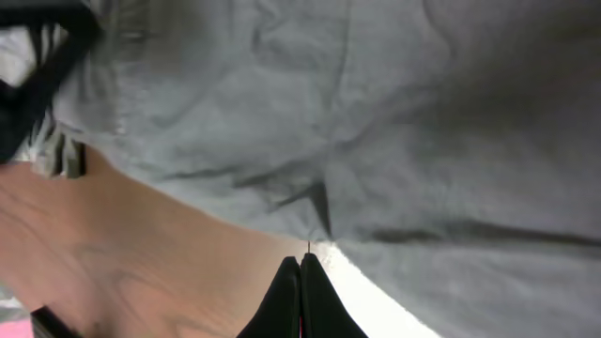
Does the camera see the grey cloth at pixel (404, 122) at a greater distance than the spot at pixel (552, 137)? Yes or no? Yes
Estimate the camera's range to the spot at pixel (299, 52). The spot at pixel (299, 52) sits about 18.6 cm away.
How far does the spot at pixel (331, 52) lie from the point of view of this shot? The camera is 17.5 cm from the spot at pixel (331, 52).
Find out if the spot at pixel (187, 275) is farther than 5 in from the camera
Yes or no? Yes
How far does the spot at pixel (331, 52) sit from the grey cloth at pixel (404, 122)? 5.8 cm or so.
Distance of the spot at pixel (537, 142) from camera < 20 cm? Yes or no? Yes
